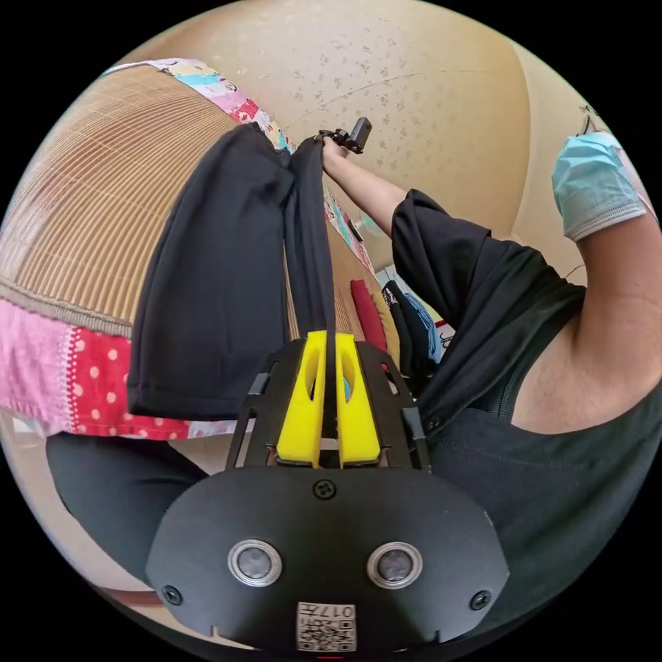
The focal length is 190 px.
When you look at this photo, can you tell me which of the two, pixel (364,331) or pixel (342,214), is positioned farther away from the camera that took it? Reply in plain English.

Farther: pixel (342,214)

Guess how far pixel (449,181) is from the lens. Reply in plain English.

Pixel (449,181) sits about 1.54 metres away.

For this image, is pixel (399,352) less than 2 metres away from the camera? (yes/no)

Yes

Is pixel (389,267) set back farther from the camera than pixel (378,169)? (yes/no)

Yes

